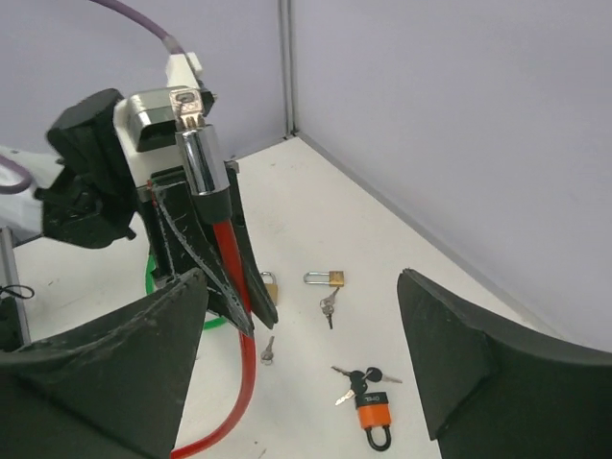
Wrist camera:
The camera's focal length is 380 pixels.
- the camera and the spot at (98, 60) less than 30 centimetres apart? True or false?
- false
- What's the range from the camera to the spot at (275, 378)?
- 56.3 centimetres
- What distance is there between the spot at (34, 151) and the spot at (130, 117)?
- 67.3 centimetres
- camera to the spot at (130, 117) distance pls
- 23.1 centimetres
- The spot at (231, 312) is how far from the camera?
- 26.9 centimetres
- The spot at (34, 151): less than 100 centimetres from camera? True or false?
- true
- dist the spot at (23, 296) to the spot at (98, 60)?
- 45.8 centimetres
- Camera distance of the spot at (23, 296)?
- 66.3 centimetres
